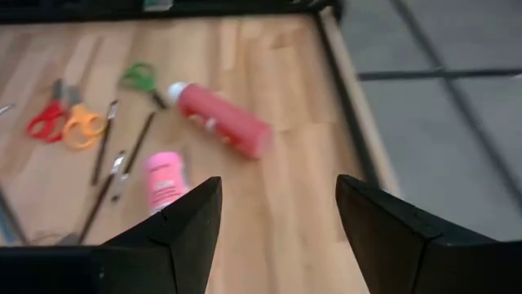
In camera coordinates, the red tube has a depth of 357 millimeters.
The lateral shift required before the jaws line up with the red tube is 63 millimeters to the left.
